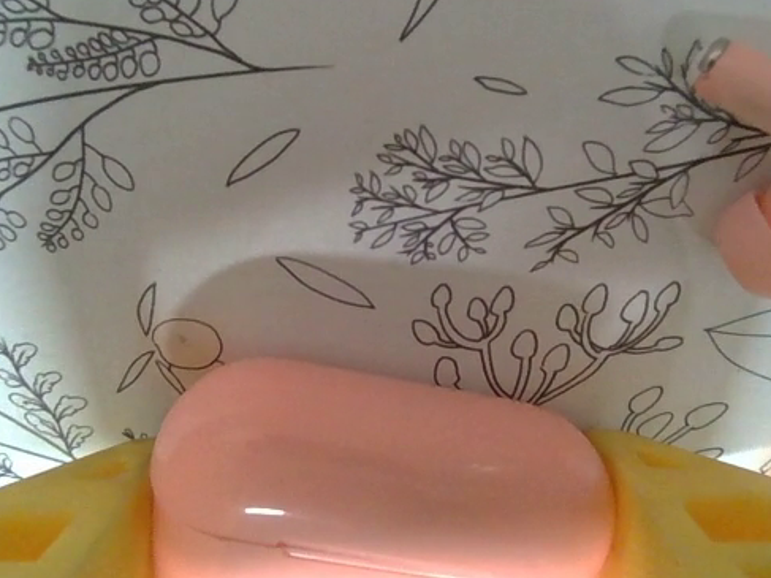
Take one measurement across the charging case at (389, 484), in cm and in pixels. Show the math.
True size ≈ 5.7 cm
Edge pixels: (152, 484), (608, 484)
Size in the image = 608 − 152 = 456 px
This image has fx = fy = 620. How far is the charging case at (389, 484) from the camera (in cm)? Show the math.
Depth = focal length × true size / size in the image = 620 × 5.7 / 456 = 7.8 cm
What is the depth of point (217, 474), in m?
0.073
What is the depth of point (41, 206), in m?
0.076
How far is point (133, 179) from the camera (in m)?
0.074
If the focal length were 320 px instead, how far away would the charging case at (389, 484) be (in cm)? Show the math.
Depth = focal length × true size / size in the image = 320 × 5.7 / 456 = 4.0 cm
